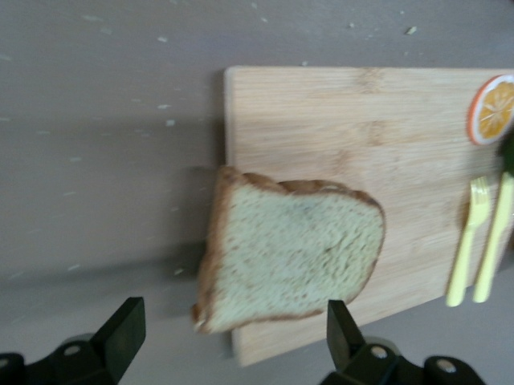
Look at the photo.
Should a person facing the camera turn right to look at the wooden cutting board at <381, 131>? Answer in JSON.
Answer: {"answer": "no"}
Say the wooden cutting board at <381, 131> is blown rightward. Does it drift toward the edge or the middle of the image? Answer in JSON.
Answer: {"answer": "the edge"}
